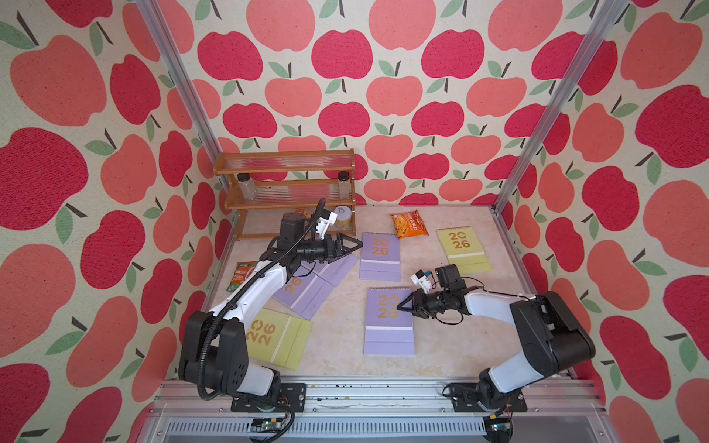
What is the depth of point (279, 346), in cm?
84.0
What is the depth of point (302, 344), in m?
0.849
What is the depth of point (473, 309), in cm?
66.2
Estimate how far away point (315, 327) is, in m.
0.887
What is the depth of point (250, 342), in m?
0.840
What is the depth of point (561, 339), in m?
0.466
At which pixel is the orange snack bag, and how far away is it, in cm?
(408, 224), 110.7 cm
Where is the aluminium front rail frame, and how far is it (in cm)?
(410, 409), 74.4 cm
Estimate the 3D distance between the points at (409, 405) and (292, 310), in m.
0.451
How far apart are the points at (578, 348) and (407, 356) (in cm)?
46.5
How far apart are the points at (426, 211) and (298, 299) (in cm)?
67.9
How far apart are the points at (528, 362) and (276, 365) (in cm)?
65.6
